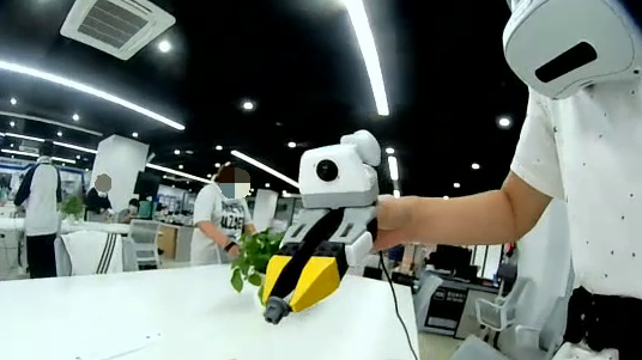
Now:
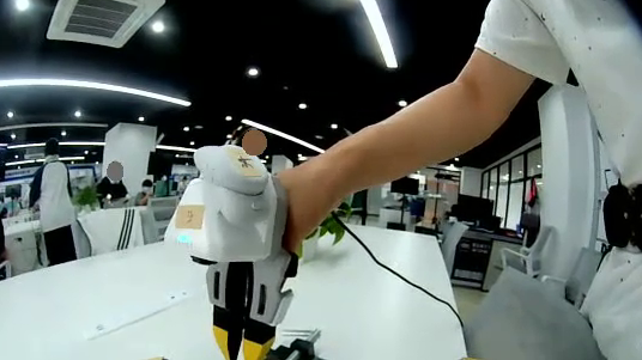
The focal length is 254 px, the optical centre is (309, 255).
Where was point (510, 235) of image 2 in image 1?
[487, 284]
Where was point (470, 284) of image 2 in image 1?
[443, 331]
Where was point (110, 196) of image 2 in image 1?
[95, 212]
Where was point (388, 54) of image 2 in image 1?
[381, 104]
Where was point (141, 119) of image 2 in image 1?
[135, 134]
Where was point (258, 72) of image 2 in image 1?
[253, 106]
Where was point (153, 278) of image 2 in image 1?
[130, 312]
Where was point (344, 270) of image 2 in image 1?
[314, 321]
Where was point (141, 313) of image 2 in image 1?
[118, 350]
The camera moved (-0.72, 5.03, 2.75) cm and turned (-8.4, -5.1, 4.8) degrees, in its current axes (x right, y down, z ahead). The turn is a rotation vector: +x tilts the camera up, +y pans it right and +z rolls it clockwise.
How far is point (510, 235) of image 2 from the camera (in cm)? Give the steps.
Same point in image 1: (487, 284)
Lens distortion: too large to triangulate
Depth ≈ 235.6 cm
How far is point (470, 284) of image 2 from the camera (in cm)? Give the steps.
Same point in image 1: (443, 331)
Lens distortion: too large to triangulate
Depth ≈ 259.1 cm
